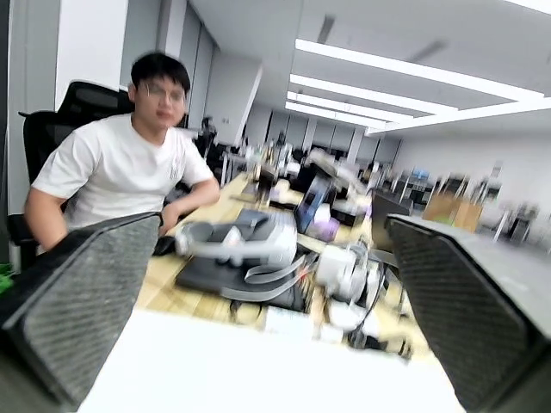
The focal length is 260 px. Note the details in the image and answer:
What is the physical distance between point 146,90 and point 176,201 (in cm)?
40.6

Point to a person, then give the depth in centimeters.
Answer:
[129,163], 95.1 centimeters

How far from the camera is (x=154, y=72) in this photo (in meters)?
0.875

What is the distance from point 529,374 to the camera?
45 mm

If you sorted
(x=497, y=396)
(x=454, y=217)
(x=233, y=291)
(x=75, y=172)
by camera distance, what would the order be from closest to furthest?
(x=497, y=396), (x=233, y=291), (x=75, y=172), (x=454, y=217)

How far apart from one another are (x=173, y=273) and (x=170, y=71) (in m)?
0.700

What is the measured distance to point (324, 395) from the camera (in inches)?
14.11

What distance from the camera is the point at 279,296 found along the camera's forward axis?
0.538 meters

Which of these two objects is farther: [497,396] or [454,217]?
[454,217]

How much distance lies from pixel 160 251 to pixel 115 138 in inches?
20.58

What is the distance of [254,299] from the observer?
0.513 m

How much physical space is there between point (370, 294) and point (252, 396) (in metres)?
0.329

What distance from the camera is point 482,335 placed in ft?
0.179

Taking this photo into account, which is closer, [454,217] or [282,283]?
[282,283]

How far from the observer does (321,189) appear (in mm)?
1003

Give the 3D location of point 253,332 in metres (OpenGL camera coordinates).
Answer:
(-0.035, -0.205, -0.447)

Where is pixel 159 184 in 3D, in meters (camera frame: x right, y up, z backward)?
(-0.463, 0.116, -1.060)

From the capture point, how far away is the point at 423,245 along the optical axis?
73 millimetres
